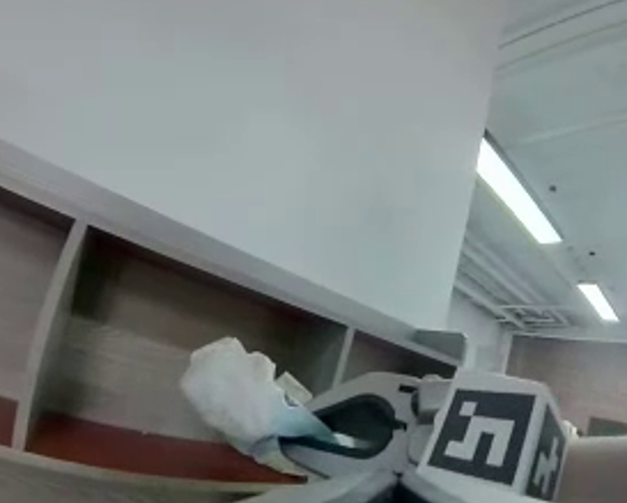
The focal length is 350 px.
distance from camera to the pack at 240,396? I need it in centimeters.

Around 23.9 centimeters.

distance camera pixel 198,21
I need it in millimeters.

Around 512 millimeters.

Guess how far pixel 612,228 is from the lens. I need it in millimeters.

Around 2363 millimeters.

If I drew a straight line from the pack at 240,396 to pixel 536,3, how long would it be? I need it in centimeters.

Around 196.9 centimeters.

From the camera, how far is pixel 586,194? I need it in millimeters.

Around 2187 millimeters.

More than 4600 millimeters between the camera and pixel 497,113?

No.

